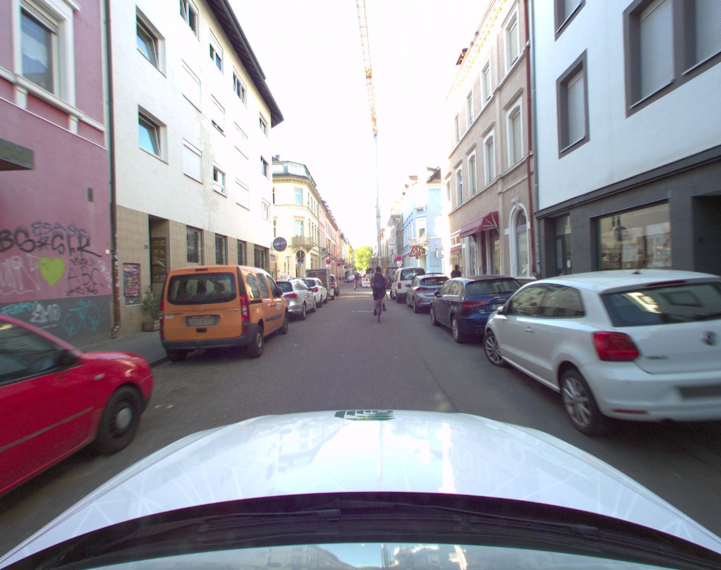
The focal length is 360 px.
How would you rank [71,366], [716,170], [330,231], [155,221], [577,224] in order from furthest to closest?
[330,231] > [155,221] > [577,224] > [716,170] > [71,366]

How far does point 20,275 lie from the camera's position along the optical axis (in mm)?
6370

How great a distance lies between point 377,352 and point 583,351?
14.0 feet

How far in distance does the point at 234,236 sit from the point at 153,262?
600 cm

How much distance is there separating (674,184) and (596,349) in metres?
5.37

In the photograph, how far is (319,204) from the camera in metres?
50.6

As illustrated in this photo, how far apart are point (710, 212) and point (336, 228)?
73.4m

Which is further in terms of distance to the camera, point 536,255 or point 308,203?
point 308,203

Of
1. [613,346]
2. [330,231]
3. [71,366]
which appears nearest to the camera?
[71,366]

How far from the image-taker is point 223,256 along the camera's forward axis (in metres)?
16.3

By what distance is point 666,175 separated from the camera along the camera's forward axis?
21.2 feet

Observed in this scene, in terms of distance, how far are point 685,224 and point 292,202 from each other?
1408 inches

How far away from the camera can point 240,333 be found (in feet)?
21.5

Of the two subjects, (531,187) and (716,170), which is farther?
(531,187)

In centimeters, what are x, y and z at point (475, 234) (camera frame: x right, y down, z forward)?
(581, -253, 1801)

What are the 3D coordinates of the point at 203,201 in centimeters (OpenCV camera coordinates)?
(-619, -322, 1397)

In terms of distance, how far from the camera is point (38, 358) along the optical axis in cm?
277

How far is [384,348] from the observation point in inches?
294

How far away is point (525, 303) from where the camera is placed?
4658 mm

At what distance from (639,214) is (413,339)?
18.2 feet

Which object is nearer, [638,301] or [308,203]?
[638,301]

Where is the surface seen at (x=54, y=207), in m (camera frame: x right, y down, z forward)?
(-6.09, -1.53, 7.07)

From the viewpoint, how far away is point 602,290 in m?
3.40
